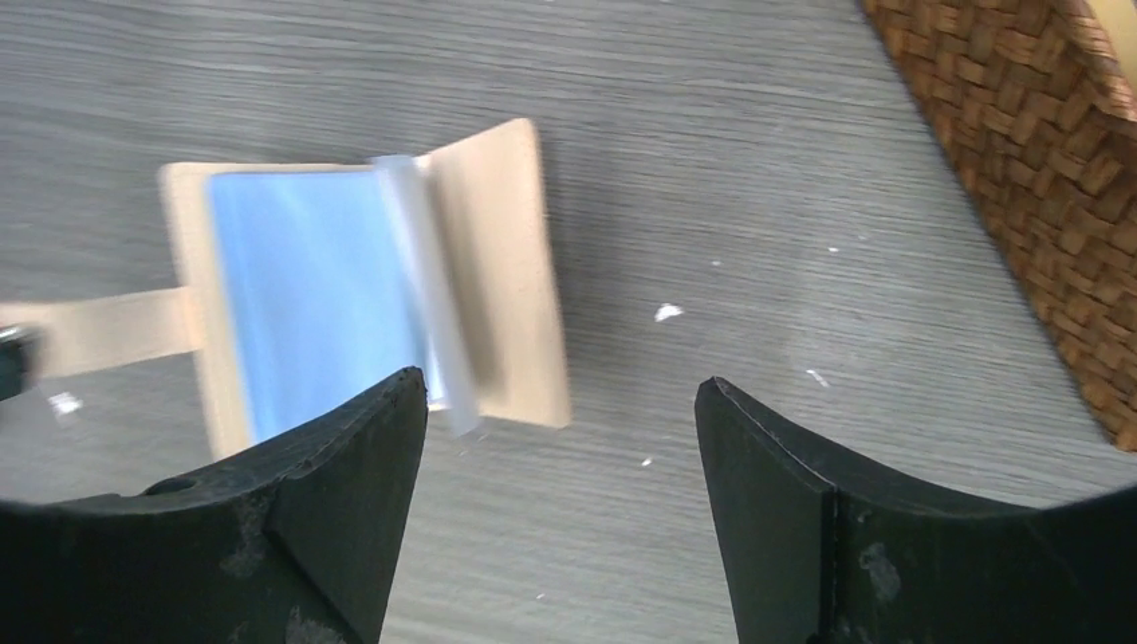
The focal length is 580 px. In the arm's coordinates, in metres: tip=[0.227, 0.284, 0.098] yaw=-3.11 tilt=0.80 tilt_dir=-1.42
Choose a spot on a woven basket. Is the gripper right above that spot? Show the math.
Woven basket: pixel (1008, 66)
Spot straight below the gripper: (590, 345)
Error right in the picture ~ 0.125 m
Error up in the picture ~ 0.090 m
Picture right, in the arm's axes = (cos(yaw), sin(yaw)) = (cos(-3.11), sin(-3.11)) = (-1.000, -0.032)
Picture up, in the arm's axes = (-sin(yaw), cos(yaw)) = (0.032, -1.000)
Move = error right * picture right + error up * picture up = 0.125 * (-1.000, -0.032) + 0.090 * (0.032, -1.000) = (-0.122, -0.094) m
Target = tip + move = (0.227, 0.284) + (-0.122, -0.094) = (0.105, 0.190) m
Distance to move = sqrt((-0.122)**2 + (-0.094)**2) = 0.154 m
Lined up (within 0.02 m)? 0.154 >= 0.02, so no
